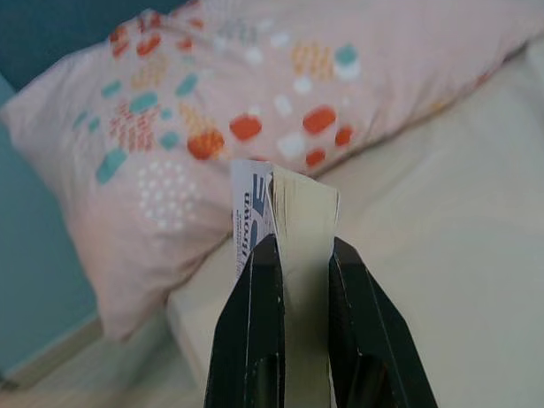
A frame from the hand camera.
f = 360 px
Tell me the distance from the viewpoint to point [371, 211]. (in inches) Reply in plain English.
Somewhere near 14.2 in.
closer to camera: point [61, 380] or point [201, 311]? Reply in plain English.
Should be point [201, 311].
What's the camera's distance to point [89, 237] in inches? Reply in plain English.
Estimated at 14.4 in.
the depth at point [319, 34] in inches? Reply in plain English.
I'd estimate 16.4 in.
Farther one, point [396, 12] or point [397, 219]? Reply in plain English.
The farther one is point [396, 12].
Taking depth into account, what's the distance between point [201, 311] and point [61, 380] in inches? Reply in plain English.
Estimated: 27.9 in.
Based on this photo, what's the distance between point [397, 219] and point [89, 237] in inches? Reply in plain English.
11.9 in
